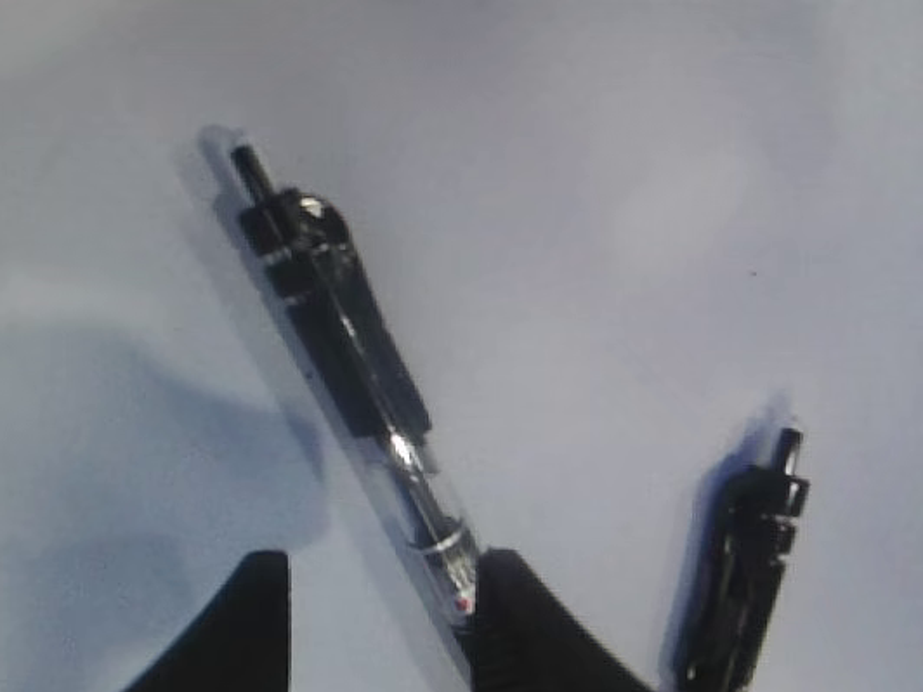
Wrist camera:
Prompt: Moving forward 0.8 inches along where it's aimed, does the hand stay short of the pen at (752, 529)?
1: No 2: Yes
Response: 2

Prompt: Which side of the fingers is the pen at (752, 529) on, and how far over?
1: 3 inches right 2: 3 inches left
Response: 1

